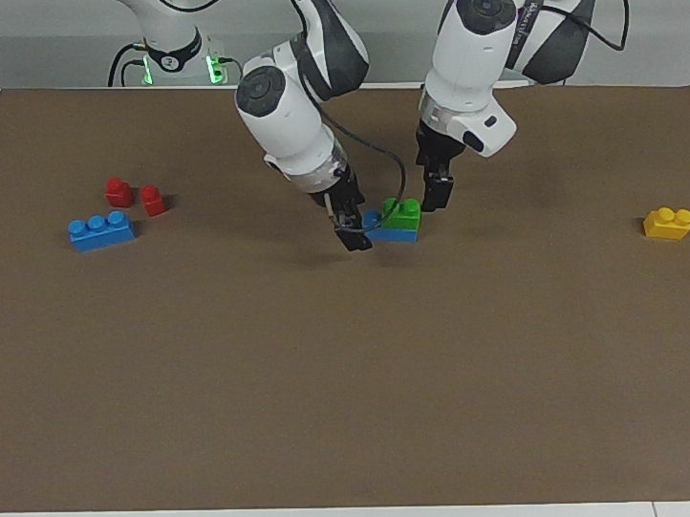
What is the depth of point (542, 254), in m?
1.015
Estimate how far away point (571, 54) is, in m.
0.716
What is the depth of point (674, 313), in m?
0.952
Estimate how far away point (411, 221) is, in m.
0.975
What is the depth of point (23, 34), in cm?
185.0
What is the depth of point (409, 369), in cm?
89.4
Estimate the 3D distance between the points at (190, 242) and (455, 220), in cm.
46.8
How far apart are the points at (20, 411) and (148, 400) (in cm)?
18.0
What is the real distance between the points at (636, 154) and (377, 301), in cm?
60.0
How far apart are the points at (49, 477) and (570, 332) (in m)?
0.788
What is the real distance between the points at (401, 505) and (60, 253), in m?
0.682
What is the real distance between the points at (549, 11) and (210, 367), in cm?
68.7
